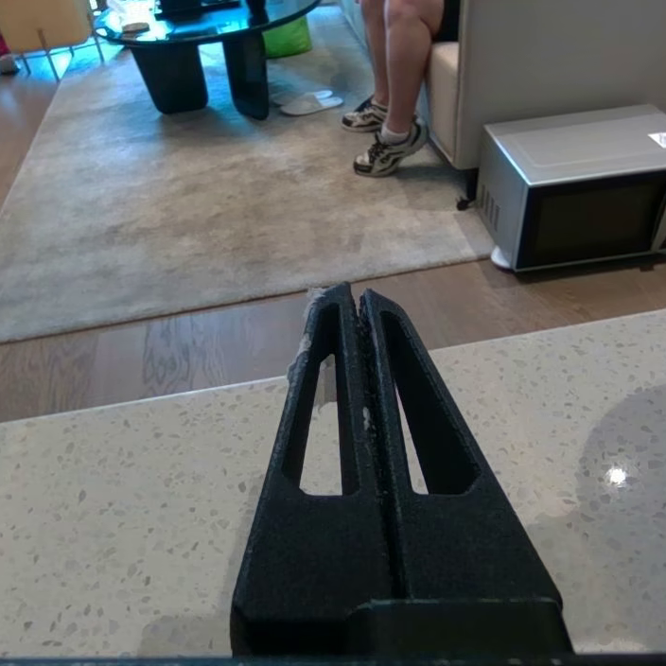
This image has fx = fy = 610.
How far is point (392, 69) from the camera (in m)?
1.91
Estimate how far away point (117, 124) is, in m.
2.80
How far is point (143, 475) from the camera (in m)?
0.25
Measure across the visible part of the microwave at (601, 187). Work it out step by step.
Actual span ≈ 42.0 cm
Edges: (592, 111), (610, 258)
Apparent span = √((610 − 592)² + (258 − 111)²) = 148 px
